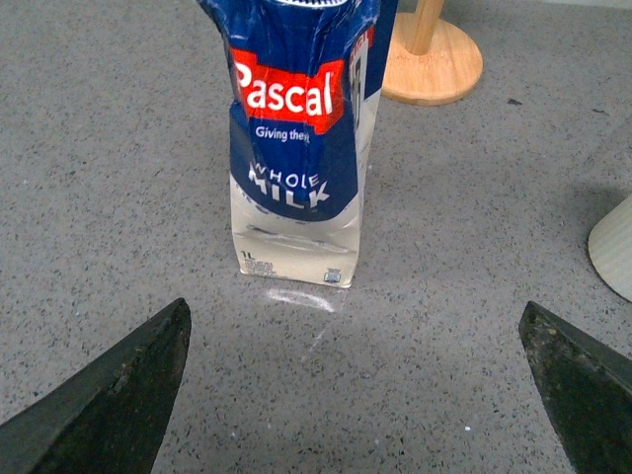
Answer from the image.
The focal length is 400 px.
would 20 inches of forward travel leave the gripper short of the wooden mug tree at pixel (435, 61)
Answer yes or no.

No

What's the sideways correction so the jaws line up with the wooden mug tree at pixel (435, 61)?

105 millimeters to the right

